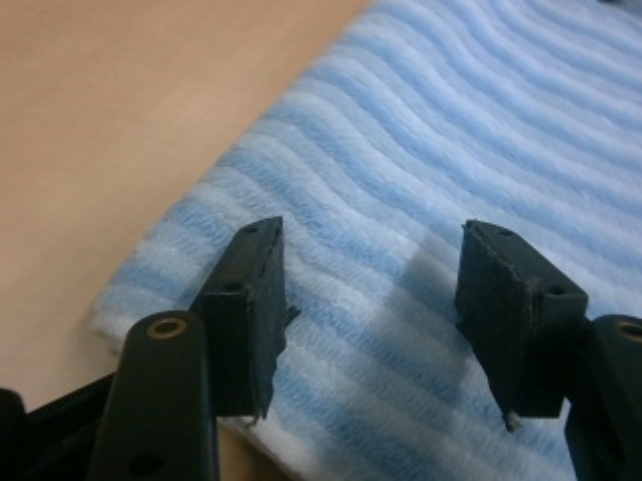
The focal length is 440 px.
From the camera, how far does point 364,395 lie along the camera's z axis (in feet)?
0.316

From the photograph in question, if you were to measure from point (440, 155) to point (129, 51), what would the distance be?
11.3 centimetres

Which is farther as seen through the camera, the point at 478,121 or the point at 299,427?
the point at 478,121

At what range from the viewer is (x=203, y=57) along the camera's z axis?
152 millimetres

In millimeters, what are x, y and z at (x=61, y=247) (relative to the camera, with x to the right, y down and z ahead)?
(-68, 2, 116)

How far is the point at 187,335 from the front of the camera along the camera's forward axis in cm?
6.8

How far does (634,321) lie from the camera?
6.9 cm

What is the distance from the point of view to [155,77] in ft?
0.474

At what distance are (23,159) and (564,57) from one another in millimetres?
215

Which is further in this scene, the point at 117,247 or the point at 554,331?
the point at 117,247

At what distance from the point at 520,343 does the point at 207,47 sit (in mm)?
139

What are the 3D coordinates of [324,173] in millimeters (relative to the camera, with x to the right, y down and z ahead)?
(1, -20, 132)

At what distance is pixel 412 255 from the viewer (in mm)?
123

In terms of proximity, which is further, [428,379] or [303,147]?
[303,147]

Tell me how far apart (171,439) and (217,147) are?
0.340 feet

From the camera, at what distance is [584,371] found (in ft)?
0.225

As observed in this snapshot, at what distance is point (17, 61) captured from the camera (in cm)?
13.8

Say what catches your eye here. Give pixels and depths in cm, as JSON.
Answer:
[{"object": "towel", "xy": [510, 141], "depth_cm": 16.7}]
